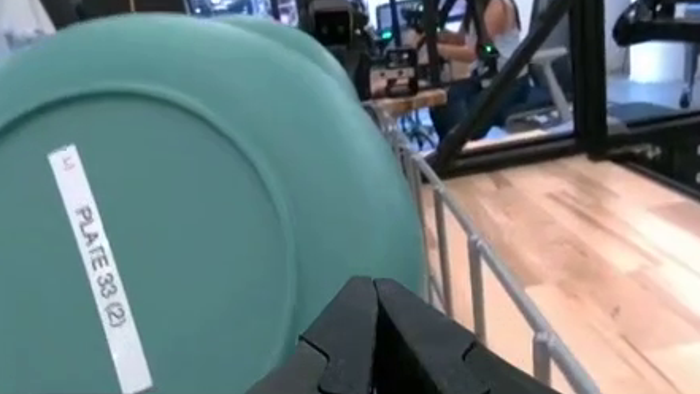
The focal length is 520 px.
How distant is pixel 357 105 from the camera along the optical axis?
0.23m

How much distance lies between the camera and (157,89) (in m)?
0.20

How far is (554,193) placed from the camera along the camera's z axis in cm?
62.8

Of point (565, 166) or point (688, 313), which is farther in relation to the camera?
point (565, 166)

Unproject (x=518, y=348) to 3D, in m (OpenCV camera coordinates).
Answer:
(0.126, 0.114, 0.388)

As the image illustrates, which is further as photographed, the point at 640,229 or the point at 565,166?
the point at 565,166

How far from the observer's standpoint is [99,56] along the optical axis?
0.658ft

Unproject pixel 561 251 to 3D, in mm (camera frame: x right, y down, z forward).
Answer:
(198, 52, 492)

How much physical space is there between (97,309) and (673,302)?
38.8 centimetres

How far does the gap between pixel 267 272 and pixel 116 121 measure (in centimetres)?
8.4

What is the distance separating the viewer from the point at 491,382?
63 millimetres

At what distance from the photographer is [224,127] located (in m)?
0.19

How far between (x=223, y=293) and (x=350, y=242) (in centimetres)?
5.0

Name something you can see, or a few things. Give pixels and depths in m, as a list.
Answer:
- teal plate (130,224): 0.191 m

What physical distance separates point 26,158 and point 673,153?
32.56 inches

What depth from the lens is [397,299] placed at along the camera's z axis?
0.299 feet

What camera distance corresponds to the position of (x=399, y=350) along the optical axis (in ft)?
0.27
